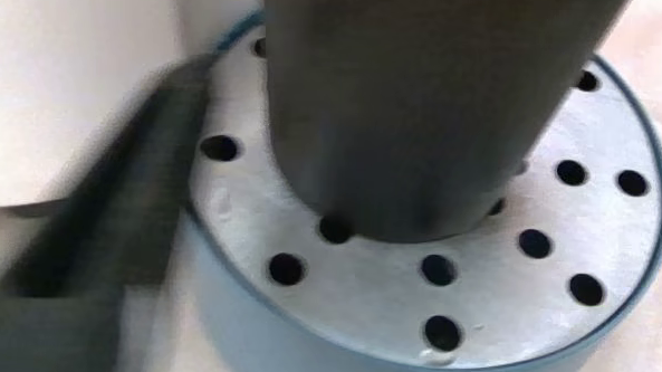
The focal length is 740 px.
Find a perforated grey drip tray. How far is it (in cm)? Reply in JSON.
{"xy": [408, 343], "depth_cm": 14.9}
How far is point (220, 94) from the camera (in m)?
0.183
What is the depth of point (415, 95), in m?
0.122
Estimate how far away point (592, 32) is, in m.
0.118
